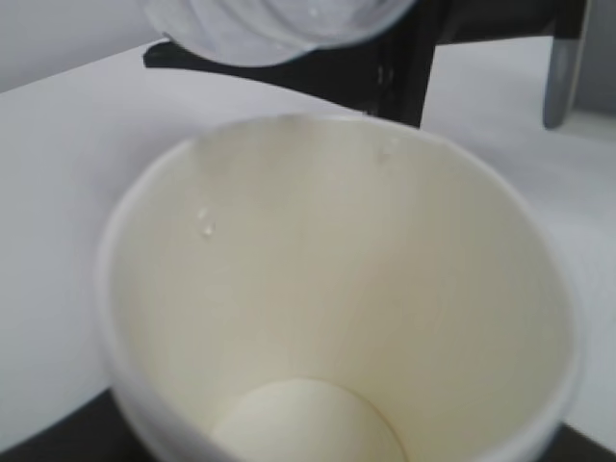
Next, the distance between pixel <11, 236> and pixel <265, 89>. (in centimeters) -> ~19 centimeters
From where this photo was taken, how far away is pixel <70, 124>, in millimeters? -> ~310 millimeters
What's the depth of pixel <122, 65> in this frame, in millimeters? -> ~375 millimeters
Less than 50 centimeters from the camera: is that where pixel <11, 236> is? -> yes
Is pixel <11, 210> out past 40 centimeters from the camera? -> no
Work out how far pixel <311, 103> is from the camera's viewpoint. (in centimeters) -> ~33 centimeters
